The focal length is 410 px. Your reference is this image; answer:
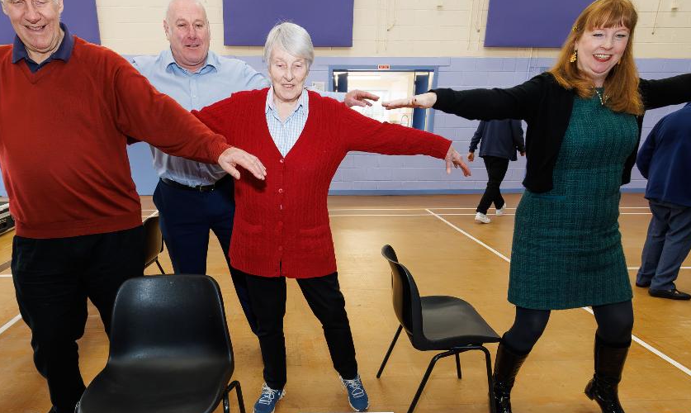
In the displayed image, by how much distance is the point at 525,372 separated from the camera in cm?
267

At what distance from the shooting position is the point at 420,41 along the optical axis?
7.52 m

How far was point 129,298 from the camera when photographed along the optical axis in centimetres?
164

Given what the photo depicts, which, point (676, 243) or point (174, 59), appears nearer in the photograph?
point (174, 59)

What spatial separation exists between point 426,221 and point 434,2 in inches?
153

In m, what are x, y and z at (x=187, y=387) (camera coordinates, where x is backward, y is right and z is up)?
(-1.53, -0.63, -0.72)

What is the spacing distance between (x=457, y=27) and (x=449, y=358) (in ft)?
20.9

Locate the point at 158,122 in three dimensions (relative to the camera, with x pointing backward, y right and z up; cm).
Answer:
(-157, -75, 33)

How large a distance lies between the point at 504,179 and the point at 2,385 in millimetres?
8248

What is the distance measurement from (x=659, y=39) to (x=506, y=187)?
345 centimetres

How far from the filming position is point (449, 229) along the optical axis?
18.9 feet

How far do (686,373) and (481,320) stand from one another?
1.53m

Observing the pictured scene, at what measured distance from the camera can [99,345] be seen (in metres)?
2.62

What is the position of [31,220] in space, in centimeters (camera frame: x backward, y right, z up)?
(-148, -125, -5)

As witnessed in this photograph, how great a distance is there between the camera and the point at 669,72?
8.34m

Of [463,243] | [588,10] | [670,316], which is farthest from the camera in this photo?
[463,243]

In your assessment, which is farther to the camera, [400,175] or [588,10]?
[400,175]

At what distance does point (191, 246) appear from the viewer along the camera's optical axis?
85.9 inches

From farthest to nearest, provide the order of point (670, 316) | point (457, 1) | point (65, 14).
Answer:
point (457, 1)
point (65, 14)
point (670, 316)

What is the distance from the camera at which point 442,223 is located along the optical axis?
19.8 ft

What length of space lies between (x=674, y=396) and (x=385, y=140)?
221cm

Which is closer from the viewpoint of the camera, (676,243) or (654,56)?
(676,243)

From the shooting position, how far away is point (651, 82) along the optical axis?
1950mm
